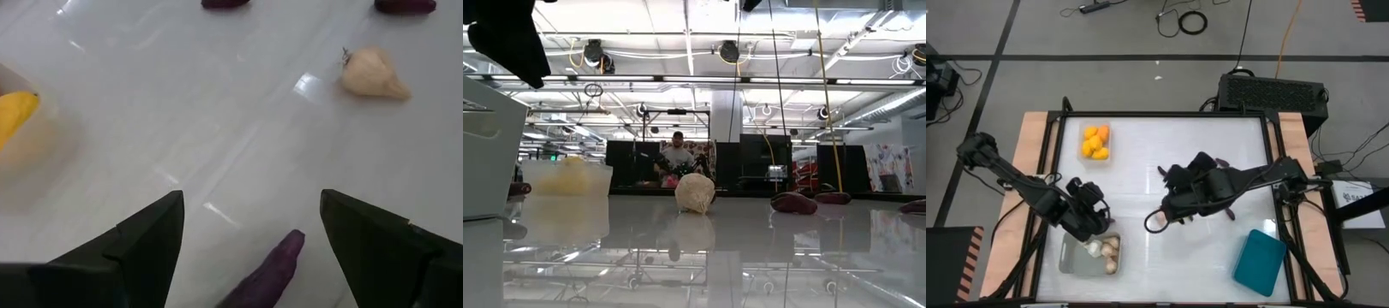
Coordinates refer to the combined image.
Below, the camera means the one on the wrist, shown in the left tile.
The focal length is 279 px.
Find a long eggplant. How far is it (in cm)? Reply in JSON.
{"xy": [268, 273], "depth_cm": 21.1}
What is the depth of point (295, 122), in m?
0.27
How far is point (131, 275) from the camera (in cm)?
6.1
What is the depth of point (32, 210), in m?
0.26
